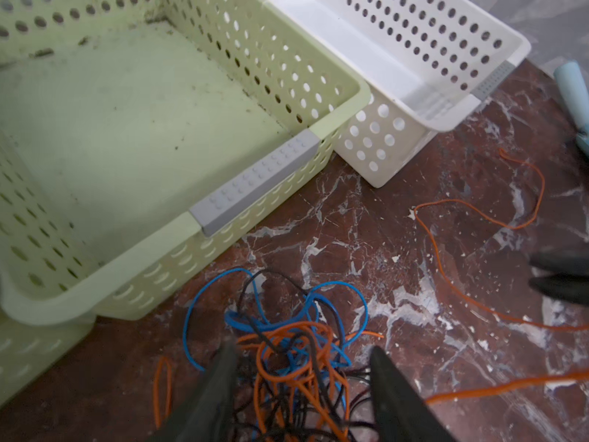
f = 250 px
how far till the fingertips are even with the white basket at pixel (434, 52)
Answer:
approximately 302 millimetres
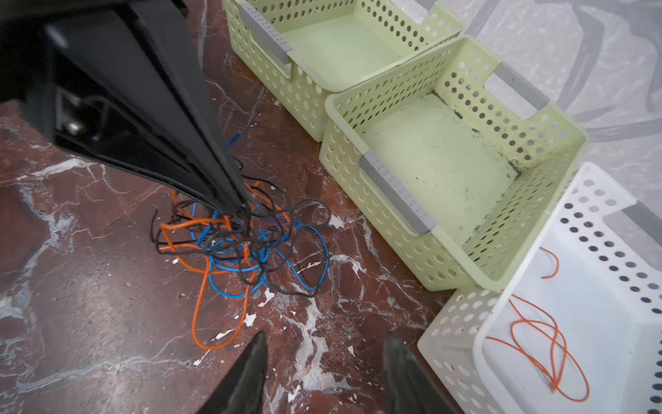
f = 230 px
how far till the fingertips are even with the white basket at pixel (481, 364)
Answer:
approximately 29 millimetres
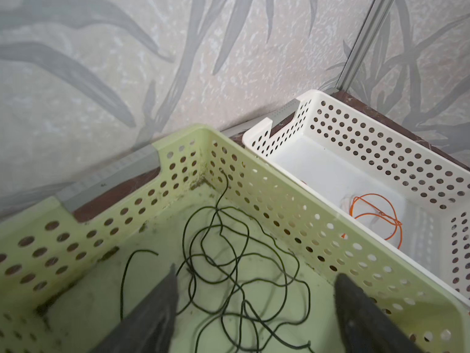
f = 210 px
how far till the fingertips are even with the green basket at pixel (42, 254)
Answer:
approximately 47 millimetres
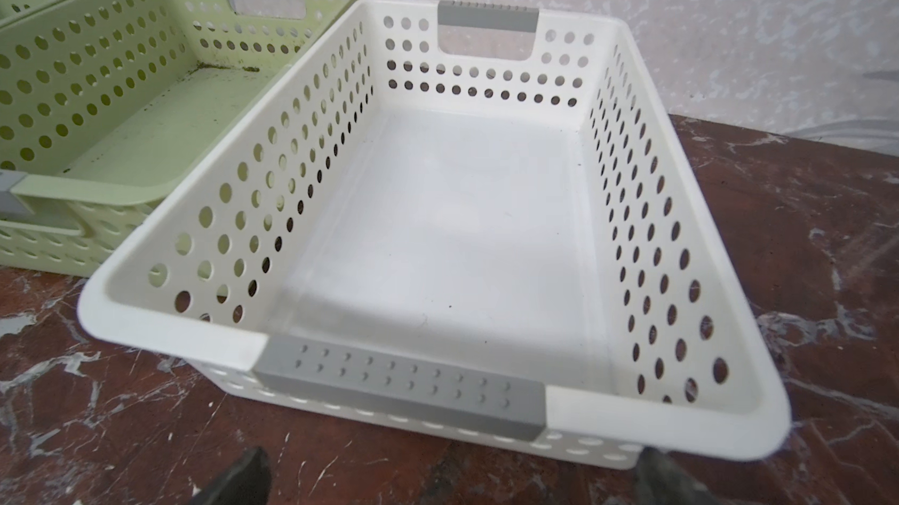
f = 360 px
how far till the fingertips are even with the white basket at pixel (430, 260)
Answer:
approximately 142 millimetres
